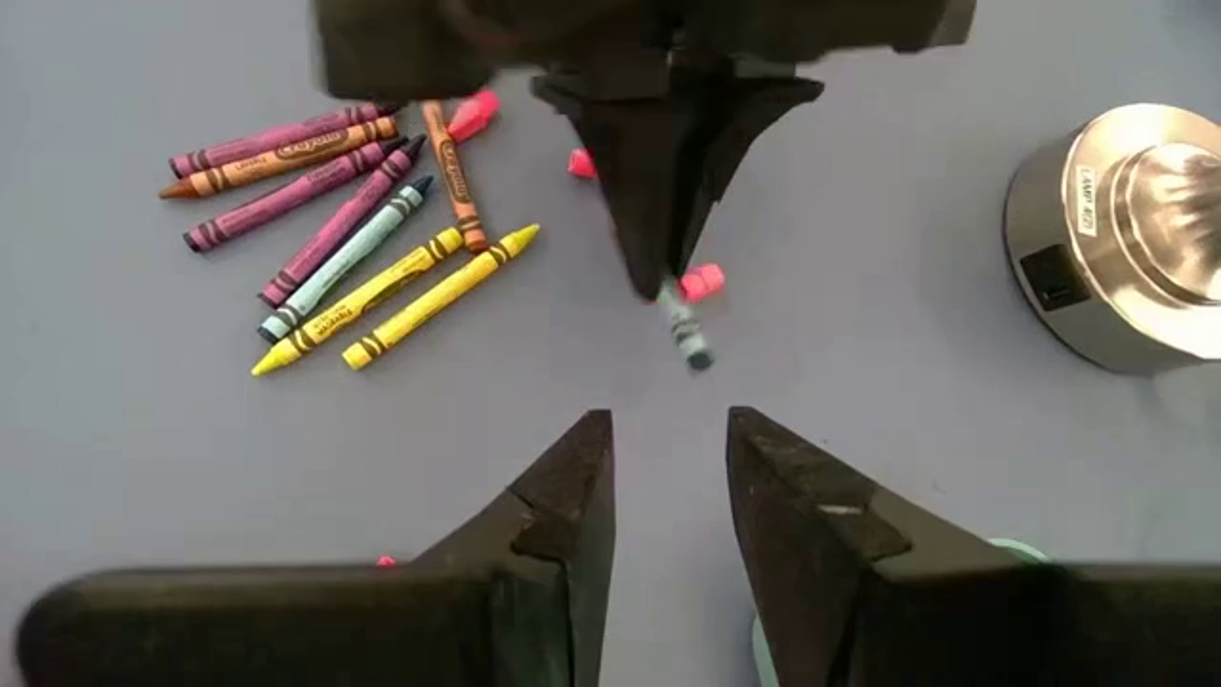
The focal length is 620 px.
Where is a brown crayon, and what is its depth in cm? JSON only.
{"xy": [332, 144], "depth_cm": 24.7}
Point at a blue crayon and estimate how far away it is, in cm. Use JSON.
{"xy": [371, 235], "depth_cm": 24.1}
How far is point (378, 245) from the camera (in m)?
0.248
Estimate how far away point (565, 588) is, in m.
0.063
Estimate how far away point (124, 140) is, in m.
0.239
